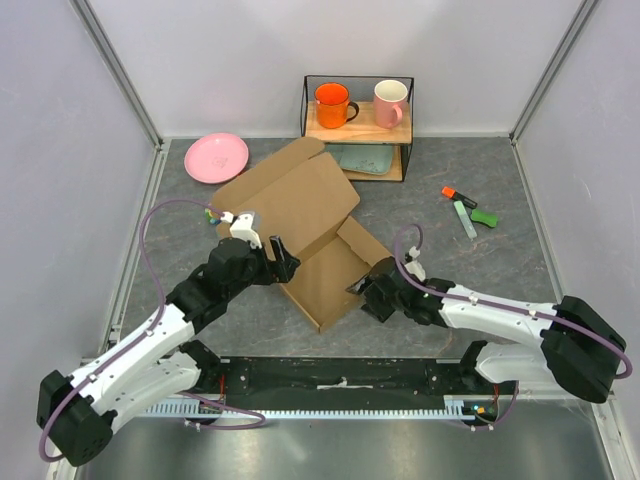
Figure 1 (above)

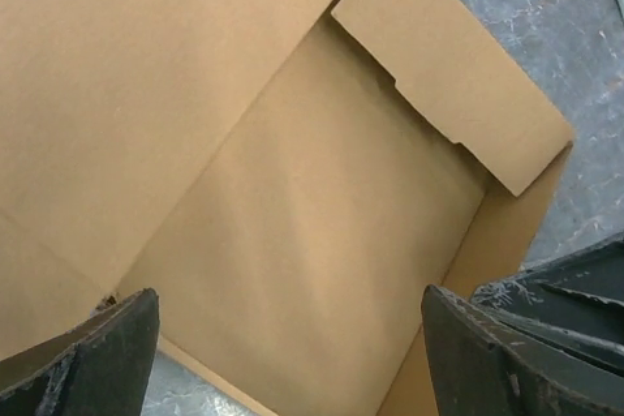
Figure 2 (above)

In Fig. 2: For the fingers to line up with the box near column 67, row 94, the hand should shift 83 millimeters left.
